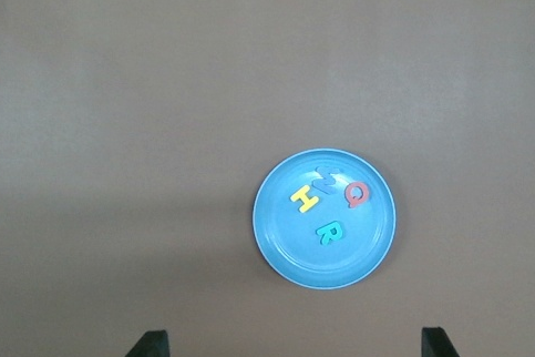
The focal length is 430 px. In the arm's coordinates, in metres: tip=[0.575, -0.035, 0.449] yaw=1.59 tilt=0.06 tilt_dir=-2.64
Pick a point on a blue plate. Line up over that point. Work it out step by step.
Blue plate: at (323, 208)
Where the gripper would land: (322, 199)
Offset right in the picture: about 0.001 m
Offset up in the picture: about -0.014 m
Picture right, in the arm's axes = (cos(yaw), sin(yaw)) = (cos(1.59), sin(1.59)) = (-0.019, 1.000)
Picture up, in the arm's axes = (-sin(yaw), cos(yaw)) = (-1.000, -0.019)
Move = offset right * picture right + offset up * picture up = 0.001 * (-0.019, 1.000) + (-0.014) * (-1.000, -0.019) = (0.014, 0.001) m
Goal = tip + move = (0.575, -0.035) + (0.014, 0.001) = (0.589, -0.034) m
Length of the move = sqrt(0.014^2 + 0.001^2) = 0.014 m
Lined up already (within 0.02 m)? 0.014 < 0.02, so yes
